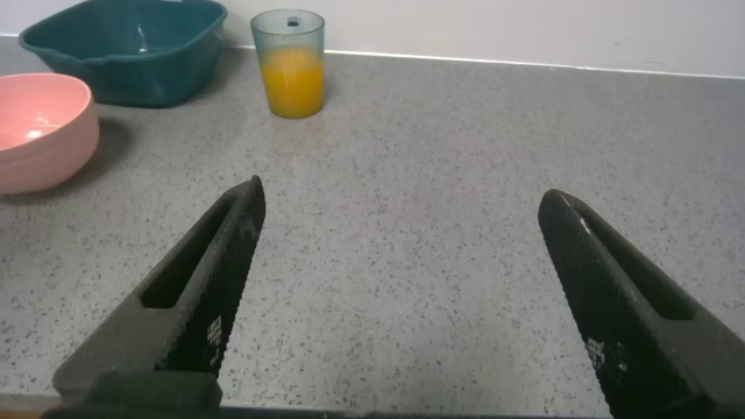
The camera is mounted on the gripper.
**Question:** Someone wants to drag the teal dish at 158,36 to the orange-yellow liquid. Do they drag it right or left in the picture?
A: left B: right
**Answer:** B

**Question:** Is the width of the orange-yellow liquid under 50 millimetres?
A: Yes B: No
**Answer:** B

